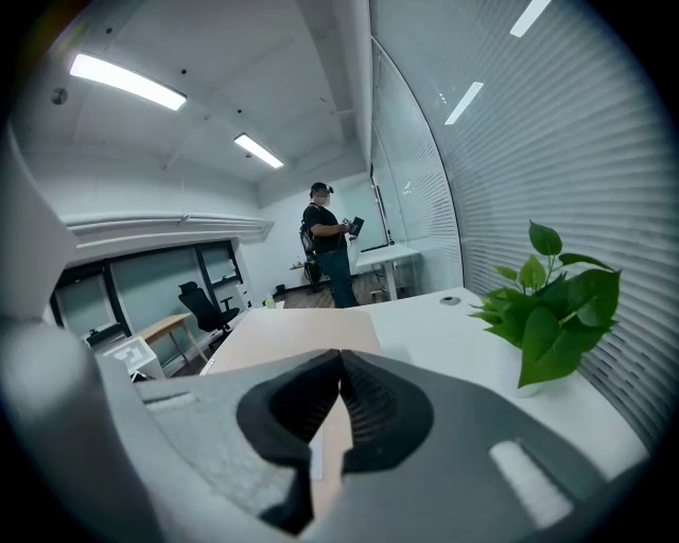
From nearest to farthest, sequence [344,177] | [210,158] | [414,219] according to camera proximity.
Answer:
[414,219]
[210,158]
[344,177]

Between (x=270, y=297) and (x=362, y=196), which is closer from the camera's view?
(x=270, y=297)

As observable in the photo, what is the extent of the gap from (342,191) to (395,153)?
107.92 inches

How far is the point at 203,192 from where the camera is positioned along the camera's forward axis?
2.479 meters

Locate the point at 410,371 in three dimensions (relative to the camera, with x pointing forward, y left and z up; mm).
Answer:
(75, -38, -55)

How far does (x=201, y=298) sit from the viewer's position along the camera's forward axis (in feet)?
6.695

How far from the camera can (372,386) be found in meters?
0.074

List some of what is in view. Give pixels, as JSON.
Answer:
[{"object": "thin board", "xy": [286, 329]}]

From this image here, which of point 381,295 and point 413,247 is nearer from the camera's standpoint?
point 413,247

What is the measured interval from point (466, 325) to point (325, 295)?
10.406 ft

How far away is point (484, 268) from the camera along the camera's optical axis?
0.523 meters

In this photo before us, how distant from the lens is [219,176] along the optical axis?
2.850 m

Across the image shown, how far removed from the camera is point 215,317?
2.028 metres

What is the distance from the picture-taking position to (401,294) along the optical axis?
2.438 metres

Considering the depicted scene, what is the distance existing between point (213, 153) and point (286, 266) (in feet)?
10.723

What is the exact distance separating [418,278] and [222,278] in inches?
148.11

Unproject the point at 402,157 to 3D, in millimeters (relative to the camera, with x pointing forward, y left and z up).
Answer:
(1111, -509, 944)

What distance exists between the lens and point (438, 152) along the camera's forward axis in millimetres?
597
